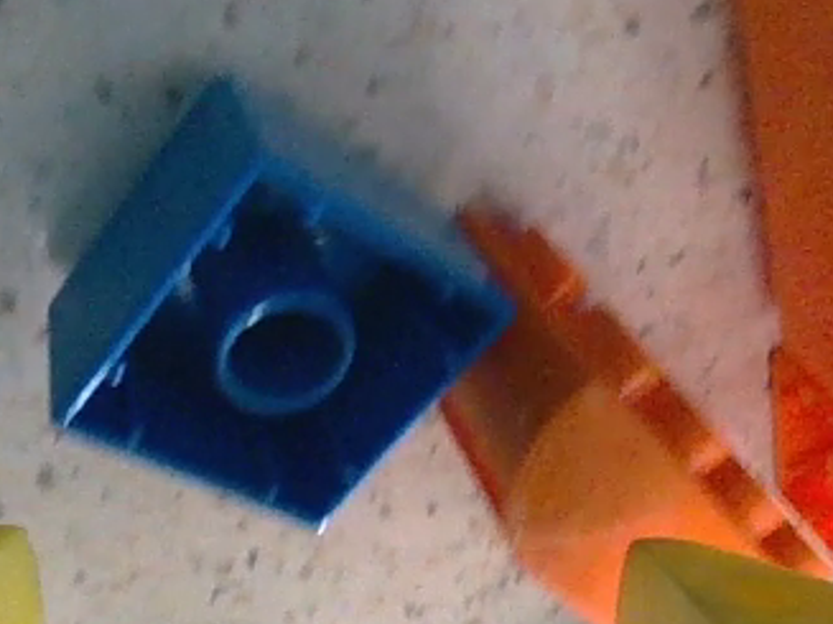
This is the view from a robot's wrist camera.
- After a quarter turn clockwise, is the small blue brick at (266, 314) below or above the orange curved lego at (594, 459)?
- above
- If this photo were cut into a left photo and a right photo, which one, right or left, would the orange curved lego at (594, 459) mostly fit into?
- right
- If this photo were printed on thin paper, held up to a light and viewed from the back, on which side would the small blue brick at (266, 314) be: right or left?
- right
